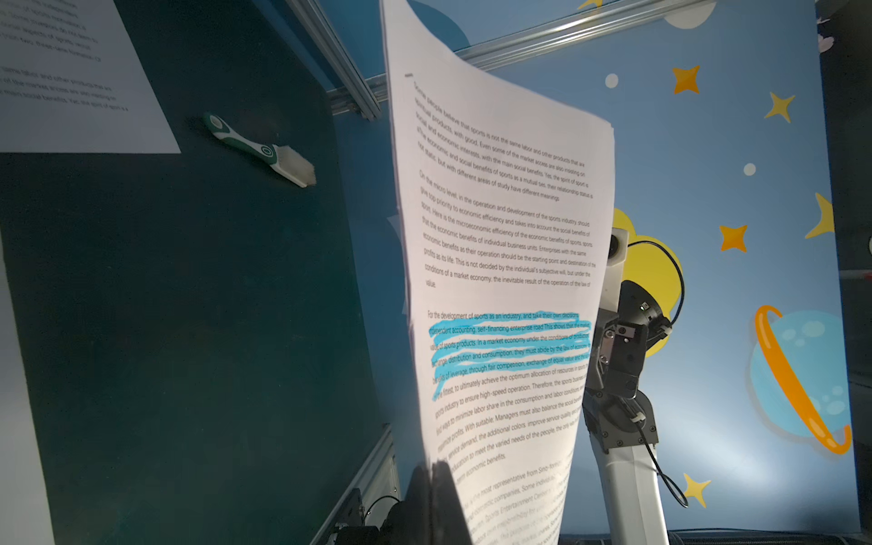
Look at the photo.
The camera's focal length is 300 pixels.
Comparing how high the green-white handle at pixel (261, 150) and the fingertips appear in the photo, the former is higher.
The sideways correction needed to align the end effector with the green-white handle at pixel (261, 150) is 21.6cm to the left.
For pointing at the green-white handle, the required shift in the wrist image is up.
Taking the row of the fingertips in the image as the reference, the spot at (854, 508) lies below it.
